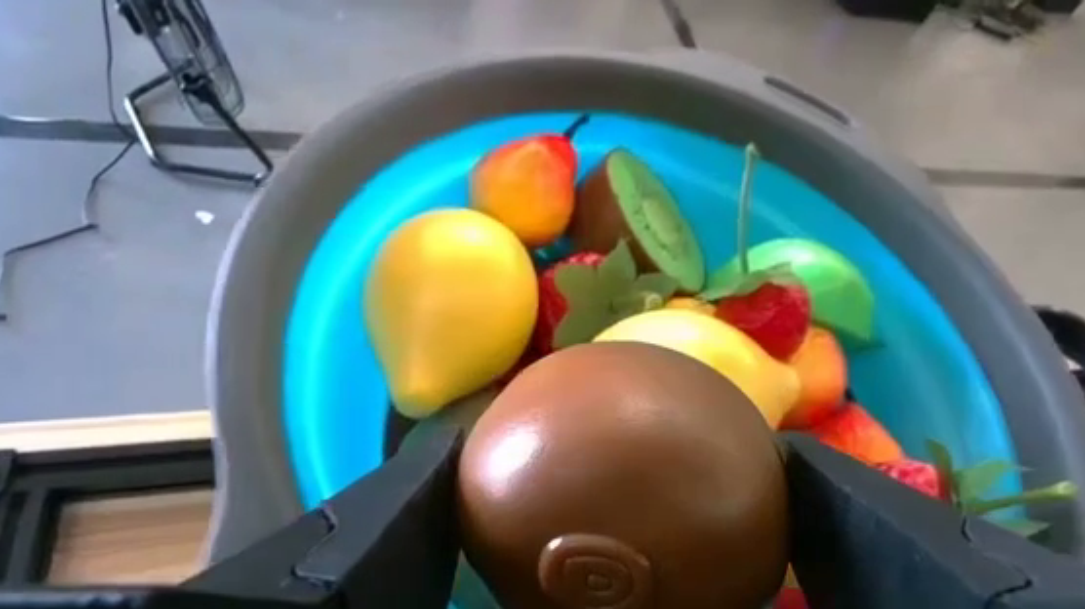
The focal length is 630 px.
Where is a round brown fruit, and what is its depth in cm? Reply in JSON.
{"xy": [623, 506], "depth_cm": 8.1}
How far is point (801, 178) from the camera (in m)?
0.205
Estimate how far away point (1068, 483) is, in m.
0.146
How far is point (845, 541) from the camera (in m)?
0.082
